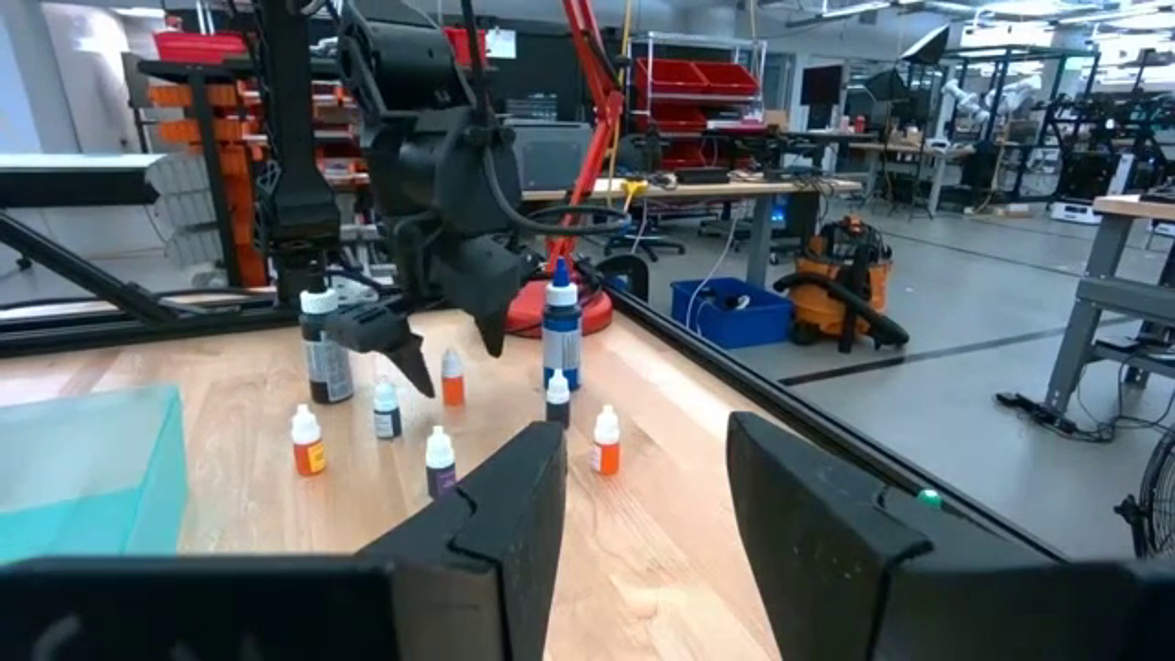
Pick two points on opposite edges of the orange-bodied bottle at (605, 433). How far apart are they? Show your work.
True size ≈ 4.9 cm
Endpoints: (605, 404), (605, 474)
Apparent size = 474 − 404 = 70 px
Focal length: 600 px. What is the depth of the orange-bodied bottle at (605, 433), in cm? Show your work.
Distance = focal length × true size ÷ apparent size = 600 × 4.9 ÷ 70 = 42.0 cm
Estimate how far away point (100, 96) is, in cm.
425.3
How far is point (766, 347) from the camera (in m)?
2.991
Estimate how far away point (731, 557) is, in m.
0.342
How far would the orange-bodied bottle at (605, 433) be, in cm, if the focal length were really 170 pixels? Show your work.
Distance = focal length × true size ÷ apparent size = 170 × 4.9 ÷ 70 = 11.9 cm
